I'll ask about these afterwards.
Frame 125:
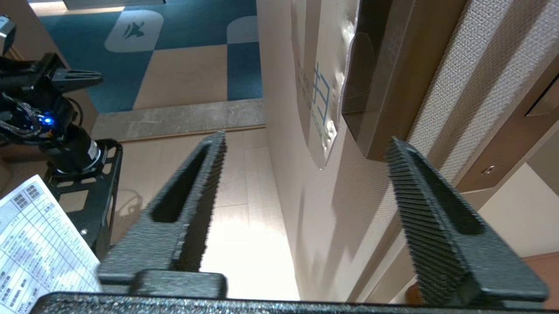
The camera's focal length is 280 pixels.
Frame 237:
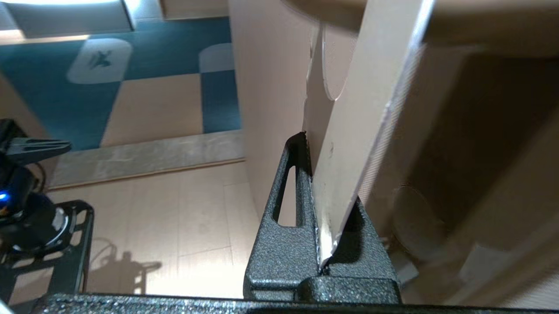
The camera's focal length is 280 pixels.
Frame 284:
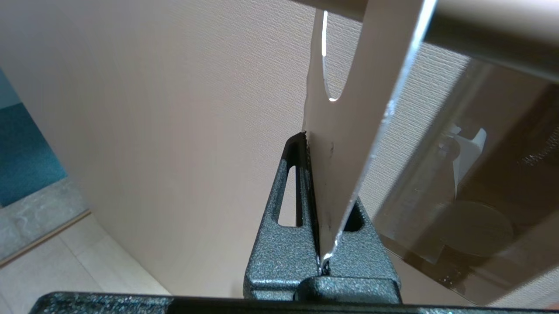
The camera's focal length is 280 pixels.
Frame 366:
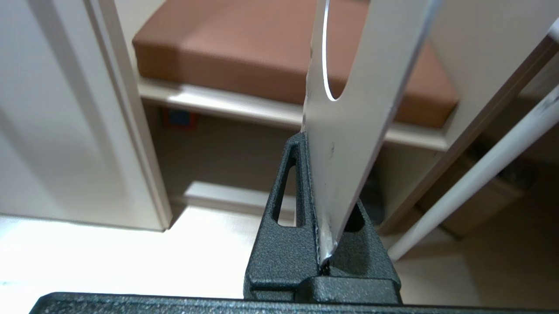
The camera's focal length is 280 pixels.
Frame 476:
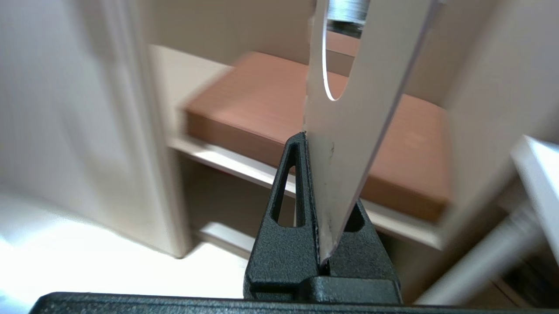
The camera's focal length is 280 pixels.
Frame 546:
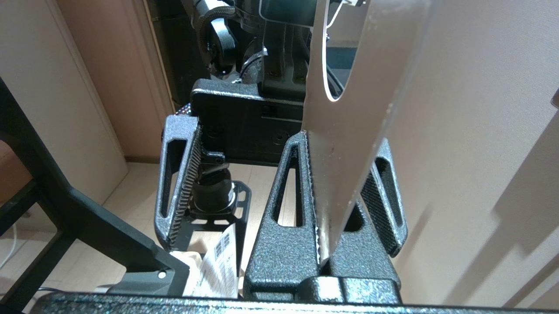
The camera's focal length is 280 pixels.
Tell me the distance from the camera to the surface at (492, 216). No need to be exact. Around 38cm
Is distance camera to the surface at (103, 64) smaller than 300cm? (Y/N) Y
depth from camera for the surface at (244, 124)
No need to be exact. Around 18cm
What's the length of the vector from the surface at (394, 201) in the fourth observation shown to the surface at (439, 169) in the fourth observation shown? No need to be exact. Around 19cm
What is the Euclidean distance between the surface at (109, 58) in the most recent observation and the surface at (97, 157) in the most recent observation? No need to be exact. Around 46cm
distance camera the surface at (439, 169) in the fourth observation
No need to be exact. Around 66cm
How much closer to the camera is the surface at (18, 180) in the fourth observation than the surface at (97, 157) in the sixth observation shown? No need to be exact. 68cm
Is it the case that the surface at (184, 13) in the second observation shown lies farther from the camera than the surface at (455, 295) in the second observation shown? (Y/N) Y
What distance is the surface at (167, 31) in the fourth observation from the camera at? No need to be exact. Around 57cm
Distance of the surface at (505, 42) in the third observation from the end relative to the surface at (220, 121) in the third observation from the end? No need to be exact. Around 83cm
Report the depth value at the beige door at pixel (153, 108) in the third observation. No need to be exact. Around 30cm
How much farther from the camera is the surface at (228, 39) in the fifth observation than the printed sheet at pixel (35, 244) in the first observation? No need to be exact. 68cm
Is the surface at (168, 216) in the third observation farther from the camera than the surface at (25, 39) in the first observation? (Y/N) N
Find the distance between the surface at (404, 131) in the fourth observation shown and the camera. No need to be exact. Around 63cm
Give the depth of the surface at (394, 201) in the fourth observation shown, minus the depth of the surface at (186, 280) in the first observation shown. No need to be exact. 75cm
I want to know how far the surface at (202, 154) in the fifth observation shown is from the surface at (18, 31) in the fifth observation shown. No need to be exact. Around 42cm
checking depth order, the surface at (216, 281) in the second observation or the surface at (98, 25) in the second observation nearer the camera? The surface at (216, 281) in the second observation
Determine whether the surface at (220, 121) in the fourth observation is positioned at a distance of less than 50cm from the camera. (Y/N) N
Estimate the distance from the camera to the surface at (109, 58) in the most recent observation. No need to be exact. Around 124cm
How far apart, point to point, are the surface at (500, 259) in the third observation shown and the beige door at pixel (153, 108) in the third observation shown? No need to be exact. Around 31cm
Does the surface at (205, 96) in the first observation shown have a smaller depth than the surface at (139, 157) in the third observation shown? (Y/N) N
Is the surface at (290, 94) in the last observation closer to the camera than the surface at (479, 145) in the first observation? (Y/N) N
